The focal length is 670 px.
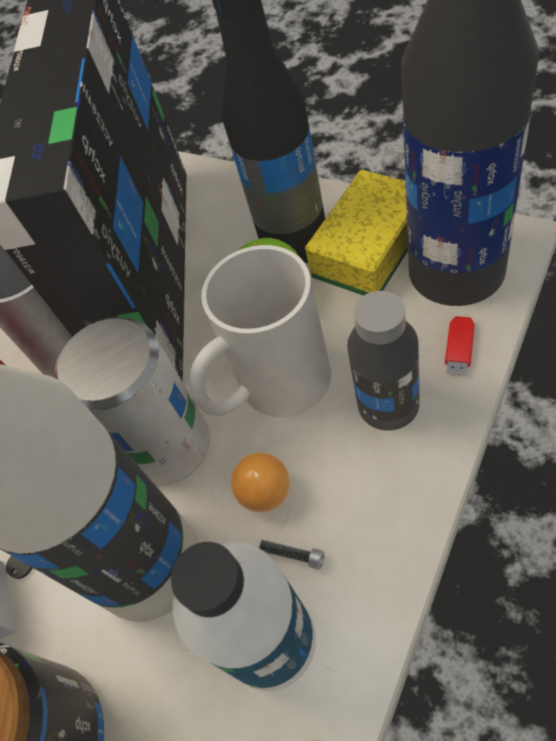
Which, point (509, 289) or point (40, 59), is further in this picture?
point (509, 289)

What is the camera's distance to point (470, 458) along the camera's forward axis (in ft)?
1.485

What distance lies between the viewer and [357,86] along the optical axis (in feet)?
5.621

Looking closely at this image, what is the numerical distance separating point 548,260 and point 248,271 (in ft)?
0.811

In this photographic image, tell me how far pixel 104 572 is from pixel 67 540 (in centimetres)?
4.9

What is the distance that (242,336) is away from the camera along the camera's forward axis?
0.410m

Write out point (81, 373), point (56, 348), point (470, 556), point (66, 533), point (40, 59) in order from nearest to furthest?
point (66, 533)
point (81, 373)
point (40, 59)
point (56, 348)
point (470, 556)

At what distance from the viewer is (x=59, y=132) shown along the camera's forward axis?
15.07 inches

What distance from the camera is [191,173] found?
66.1cm

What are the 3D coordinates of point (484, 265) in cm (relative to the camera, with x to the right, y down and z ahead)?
(14.9, -7.5, 48.3)

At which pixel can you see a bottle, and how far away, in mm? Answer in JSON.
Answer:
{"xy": [242, 614], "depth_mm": 303}

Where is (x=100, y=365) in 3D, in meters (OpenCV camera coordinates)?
(-0.105, -0.003, 0.397)

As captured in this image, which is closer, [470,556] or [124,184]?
[124,184]

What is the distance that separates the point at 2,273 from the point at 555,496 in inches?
35.73

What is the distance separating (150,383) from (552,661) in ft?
2.731

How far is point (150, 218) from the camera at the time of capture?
0.508m

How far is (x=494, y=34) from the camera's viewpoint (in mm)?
347

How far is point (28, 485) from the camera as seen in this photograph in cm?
27.6

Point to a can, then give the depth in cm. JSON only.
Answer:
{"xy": [136, 396], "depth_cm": 38.9}
